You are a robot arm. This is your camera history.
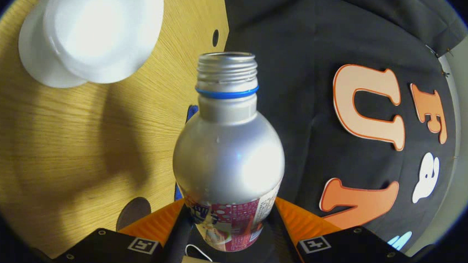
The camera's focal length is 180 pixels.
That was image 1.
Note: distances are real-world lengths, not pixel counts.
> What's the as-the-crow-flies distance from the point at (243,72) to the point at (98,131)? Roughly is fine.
about 171 millimetres
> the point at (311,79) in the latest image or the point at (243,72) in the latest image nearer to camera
the point at (243,72) in the latest image
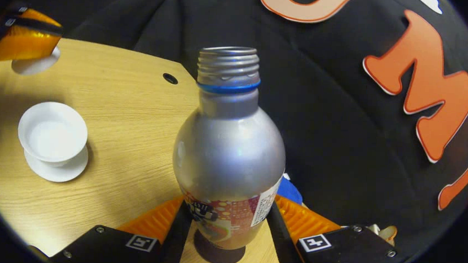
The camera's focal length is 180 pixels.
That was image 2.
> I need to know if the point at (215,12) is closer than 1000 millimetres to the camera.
yes
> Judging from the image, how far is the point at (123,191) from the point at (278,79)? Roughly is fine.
about 440 millimetres
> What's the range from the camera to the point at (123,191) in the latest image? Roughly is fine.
about 181 millimetres
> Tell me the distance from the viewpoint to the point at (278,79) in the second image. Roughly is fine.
about 440 millimetres
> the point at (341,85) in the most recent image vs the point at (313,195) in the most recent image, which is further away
the point at (313,195) in the most recent image
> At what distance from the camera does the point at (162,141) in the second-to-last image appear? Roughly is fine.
about 301 millimetres
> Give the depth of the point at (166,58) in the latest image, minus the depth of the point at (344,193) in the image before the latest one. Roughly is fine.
260 millimetres
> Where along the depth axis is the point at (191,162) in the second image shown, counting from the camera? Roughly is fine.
about 80 millimetres
